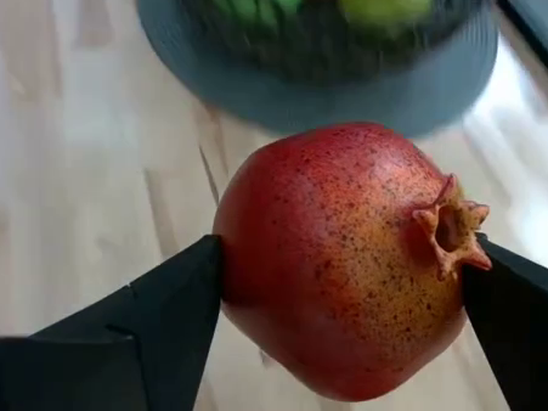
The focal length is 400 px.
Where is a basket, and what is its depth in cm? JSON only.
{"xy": [314, 51], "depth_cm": 29.3}
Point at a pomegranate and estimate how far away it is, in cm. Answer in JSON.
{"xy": [346, 224], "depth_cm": 8.9}
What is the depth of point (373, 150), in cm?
9.9
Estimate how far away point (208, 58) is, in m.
0.345
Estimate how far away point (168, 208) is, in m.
0.278
